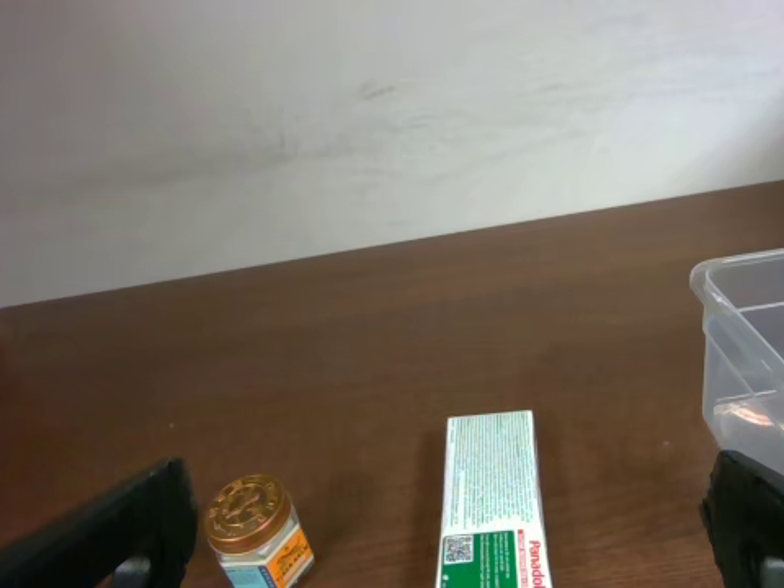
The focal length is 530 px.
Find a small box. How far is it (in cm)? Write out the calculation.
Location: (492, 528)
Edge pixels: (445, 498), (539, 498)
Span in the image = 539 - 445 = 94 px
Real span ≈ 4.7 cm
Depth = focal length * real span / span in the image = 530 * 4.7 / 94 = 26.5 cm
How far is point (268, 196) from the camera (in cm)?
59.7
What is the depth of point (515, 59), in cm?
54.6
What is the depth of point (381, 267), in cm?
57.8
